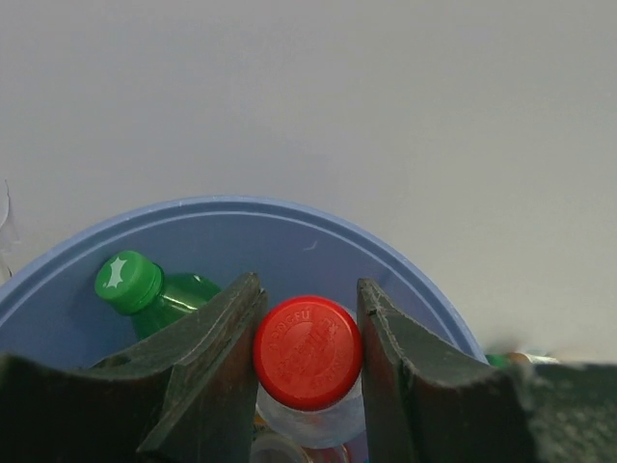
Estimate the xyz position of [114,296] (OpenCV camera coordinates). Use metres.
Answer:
(-0.094, 0.032, 0.204)

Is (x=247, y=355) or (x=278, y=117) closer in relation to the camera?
(x=247, y=355)

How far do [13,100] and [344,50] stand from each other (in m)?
0.221

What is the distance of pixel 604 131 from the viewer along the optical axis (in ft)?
0.922

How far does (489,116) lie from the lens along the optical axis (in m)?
0.278

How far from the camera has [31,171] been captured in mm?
324

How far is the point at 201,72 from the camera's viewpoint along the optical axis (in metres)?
0.264

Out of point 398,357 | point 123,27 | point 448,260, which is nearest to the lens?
point 398,357

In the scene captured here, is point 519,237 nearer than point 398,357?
No

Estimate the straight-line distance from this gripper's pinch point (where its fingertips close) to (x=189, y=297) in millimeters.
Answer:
98

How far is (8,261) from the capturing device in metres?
0.402

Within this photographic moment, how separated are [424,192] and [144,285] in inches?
8.64

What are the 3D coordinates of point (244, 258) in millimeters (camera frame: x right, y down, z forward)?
(-39, 17, 258)

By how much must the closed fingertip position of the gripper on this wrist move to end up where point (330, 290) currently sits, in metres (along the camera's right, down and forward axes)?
(0.014, 0.018, 0.109)

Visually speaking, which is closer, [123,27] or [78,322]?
[78,322]

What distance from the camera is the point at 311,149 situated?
0.304 m

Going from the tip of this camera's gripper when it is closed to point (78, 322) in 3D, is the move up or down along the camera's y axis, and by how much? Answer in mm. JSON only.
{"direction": "down", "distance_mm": 29}

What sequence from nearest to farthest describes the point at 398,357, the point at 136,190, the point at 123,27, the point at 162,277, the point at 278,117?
the point at 398,357
the point at 162,277
the point at 123,27
the point at 278,117
the point at 136,190

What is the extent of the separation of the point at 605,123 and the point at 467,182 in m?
0.098

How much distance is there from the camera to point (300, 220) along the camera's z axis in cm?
24.7

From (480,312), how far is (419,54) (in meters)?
0.303

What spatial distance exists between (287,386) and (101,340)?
176 mm

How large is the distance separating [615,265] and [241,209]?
0.363m

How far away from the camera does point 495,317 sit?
17.91 inches

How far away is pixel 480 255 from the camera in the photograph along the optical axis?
0.382 meters

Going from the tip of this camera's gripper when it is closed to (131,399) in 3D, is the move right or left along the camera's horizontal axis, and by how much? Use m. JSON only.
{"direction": "left", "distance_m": 0.020}

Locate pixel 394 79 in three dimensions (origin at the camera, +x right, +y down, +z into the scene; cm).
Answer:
(5.4, -9.6, 26.2)
